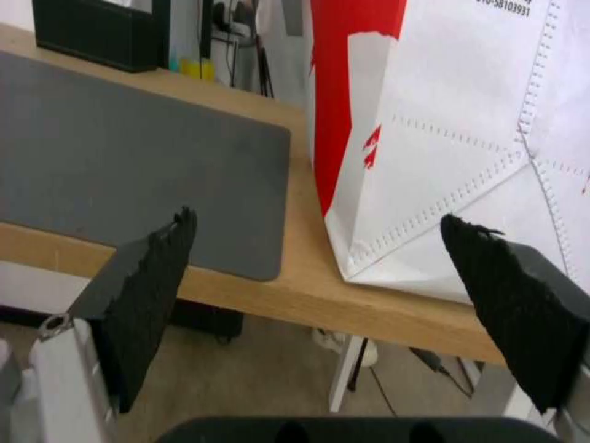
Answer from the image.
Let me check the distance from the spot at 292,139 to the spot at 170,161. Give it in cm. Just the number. 24.0
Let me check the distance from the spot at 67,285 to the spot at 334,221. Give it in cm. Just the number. 116.6
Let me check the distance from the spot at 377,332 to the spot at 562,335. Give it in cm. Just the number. 15.1
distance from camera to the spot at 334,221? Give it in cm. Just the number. 24.2
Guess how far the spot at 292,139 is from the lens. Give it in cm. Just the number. 53.1
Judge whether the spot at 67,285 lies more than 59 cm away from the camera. yep
